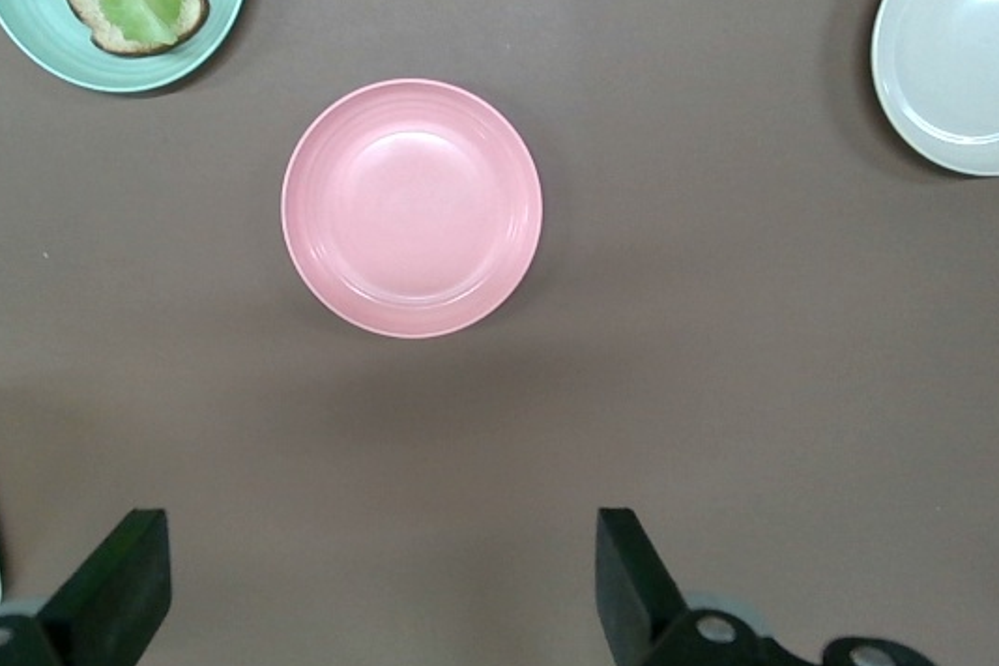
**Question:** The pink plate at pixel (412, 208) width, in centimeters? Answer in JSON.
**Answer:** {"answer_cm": 20}

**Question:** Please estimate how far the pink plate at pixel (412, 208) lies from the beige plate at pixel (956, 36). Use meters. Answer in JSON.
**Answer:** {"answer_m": 0.42}

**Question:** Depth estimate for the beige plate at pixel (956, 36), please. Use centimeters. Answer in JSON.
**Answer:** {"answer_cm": 53}

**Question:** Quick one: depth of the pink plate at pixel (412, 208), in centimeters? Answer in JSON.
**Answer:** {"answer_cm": 57}

